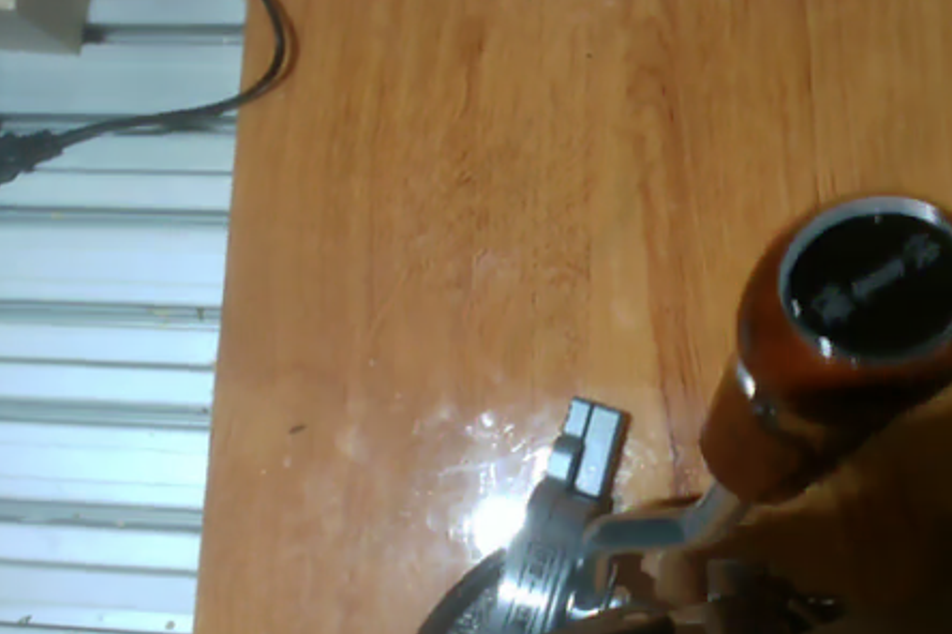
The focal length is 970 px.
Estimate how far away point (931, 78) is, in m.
0.427
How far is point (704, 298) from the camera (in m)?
0.422
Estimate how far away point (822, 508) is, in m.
0.407
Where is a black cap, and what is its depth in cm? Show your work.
Pixel: (878, 268)
Edge pixels: (879, 198), (879, 360)
Apparent span = 360 − 198 = 162 px
True span ≈ 2.9 cm
Depth = focal length × true span ÷ apparent span = 970 × 2.9 ÷ 162 = 17.4 cm
